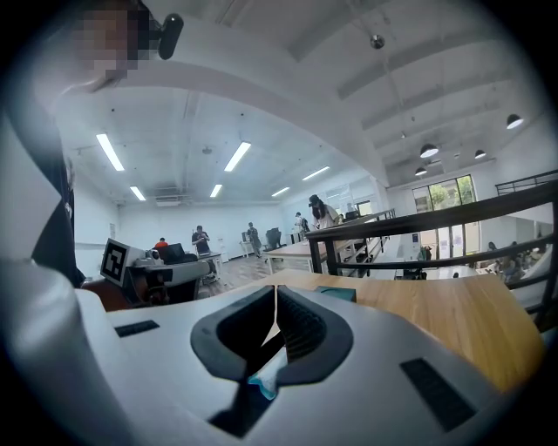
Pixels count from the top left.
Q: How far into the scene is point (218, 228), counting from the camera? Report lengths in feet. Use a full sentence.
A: The distance between the lens and point (218, 228) is 20.1 ft.
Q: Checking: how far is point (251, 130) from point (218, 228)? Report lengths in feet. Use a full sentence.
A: The estimated distance from point (218, 228) to point (251, 130) is 15.3 ft.
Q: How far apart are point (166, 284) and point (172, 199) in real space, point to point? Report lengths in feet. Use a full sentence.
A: Going straight from point (166, 284) to point (172, 199) covers 20.9 ft.
